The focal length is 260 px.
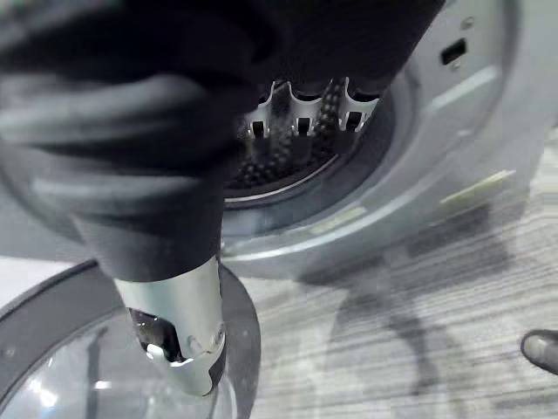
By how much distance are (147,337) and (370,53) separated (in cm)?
9.1

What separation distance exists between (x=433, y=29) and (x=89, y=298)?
350 mm

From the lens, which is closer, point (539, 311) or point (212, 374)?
point (212, 374)

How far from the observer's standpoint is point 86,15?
0.033m

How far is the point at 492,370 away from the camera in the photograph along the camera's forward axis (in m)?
0.462

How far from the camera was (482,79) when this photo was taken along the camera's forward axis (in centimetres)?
21.0

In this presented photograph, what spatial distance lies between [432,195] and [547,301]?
0.964 ft

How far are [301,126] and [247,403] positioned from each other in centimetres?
43.8

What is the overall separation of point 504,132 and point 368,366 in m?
0.524

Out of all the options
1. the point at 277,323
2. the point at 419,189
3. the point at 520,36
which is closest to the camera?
the point at 520,36

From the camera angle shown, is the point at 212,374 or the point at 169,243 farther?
the point at 212,374

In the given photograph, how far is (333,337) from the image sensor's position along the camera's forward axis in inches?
25.72

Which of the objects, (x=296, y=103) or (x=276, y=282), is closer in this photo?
(x=296, y=103)

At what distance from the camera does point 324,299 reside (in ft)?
2.258

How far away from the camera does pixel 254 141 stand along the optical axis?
14.8cm

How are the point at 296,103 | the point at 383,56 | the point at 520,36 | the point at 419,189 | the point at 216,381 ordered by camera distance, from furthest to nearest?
the point at 419,189 > the point at 520,36 > the point at 296,103 > the point at 216,381 > the point at 383,56

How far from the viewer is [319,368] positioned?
658 millimetres

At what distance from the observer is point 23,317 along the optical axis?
22.4 centimetres

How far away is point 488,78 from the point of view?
0.210 meters

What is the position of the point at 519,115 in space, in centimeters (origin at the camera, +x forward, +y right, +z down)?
(25.8, 24.5, -10.3)

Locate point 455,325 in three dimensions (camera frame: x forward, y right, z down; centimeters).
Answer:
(50.8, 35.4, 20.4)

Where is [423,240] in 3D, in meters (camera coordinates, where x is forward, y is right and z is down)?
(0.573, 0.329, 0.046)

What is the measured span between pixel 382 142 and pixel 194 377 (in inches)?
10.48
